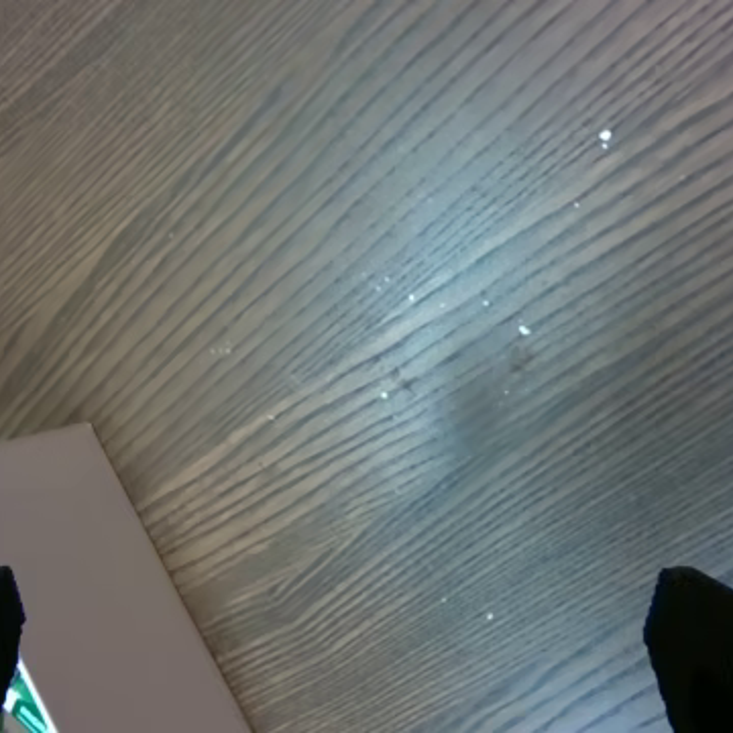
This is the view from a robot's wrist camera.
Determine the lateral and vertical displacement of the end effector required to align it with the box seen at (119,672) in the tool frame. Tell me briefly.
Jog 3.5 inches to the left and 6.7 inches down.
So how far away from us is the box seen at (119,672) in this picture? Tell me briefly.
Depth: 11.2 inches.
